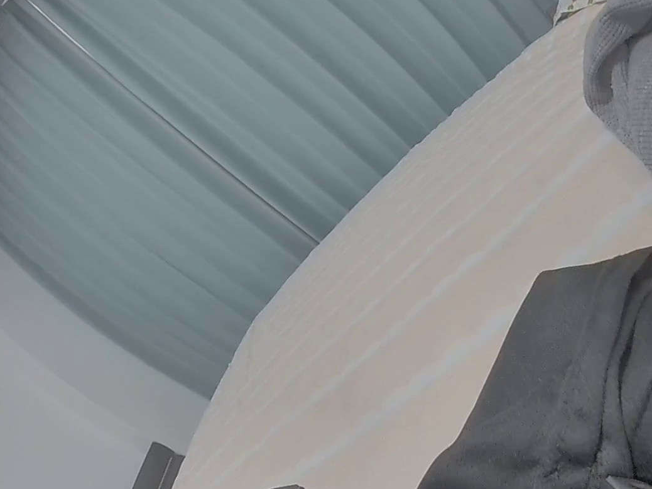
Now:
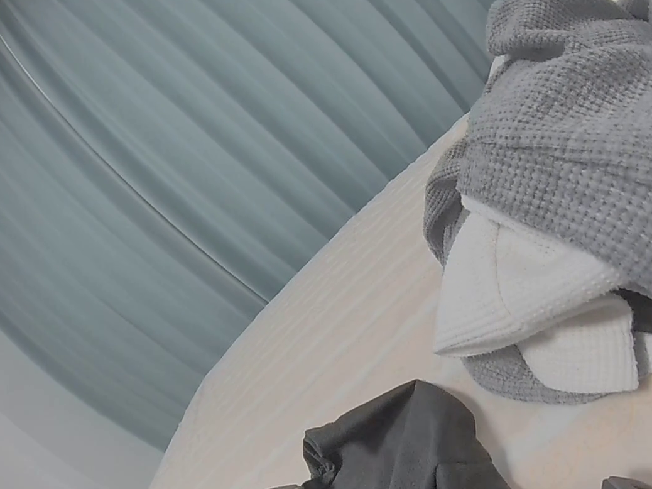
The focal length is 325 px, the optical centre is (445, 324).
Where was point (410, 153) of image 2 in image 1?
[469, 87]
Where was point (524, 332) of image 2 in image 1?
out of view
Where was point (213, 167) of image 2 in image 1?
[262, 105]
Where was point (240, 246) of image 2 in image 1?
[290, 186]
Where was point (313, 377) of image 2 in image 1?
[416, 265]
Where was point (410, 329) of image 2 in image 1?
[560, 186]
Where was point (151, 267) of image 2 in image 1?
[197, 211]
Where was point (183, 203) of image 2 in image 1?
[231, 144]
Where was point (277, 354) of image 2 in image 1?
[352, 267]
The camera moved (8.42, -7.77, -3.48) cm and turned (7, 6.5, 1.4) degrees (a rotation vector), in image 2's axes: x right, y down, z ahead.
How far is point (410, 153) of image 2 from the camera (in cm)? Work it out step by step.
Same point in image 1: (469, 87)
Lens distortion: too large to triangulate
Depth: about 121.0 cm
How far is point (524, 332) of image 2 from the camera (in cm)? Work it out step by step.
Same point in image 1: out of view, so can't triangulate
Depth: about 11.7 cm
